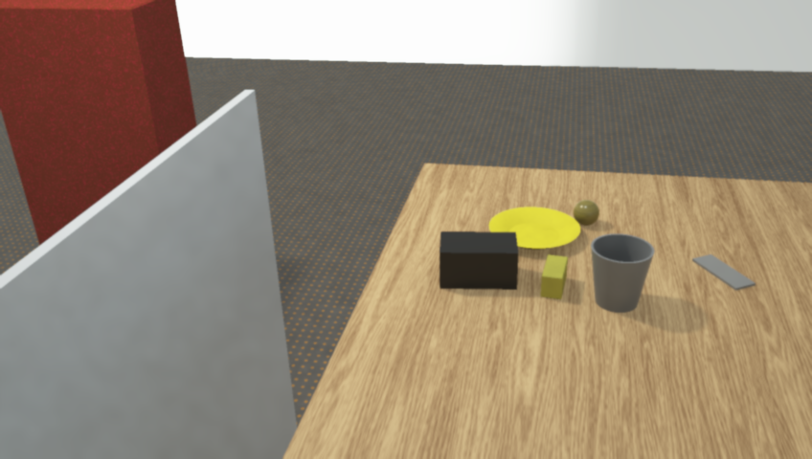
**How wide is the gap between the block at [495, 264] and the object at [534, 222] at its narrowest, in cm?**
approximately 3.3 centimeters

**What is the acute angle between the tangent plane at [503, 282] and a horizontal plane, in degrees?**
approximately 90°

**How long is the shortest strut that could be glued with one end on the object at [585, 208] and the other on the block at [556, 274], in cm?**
approximately 16.1 centimeters

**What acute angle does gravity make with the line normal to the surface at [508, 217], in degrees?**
approximately 25°

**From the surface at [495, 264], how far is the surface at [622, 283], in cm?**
approximately 17.7 centimeters

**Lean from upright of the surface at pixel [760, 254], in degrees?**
approximately 90°

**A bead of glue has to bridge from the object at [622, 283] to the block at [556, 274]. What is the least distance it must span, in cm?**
approximately 3.9 centimeters

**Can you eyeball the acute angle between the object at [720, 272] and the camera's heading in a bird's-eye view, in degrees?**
approximately 20°

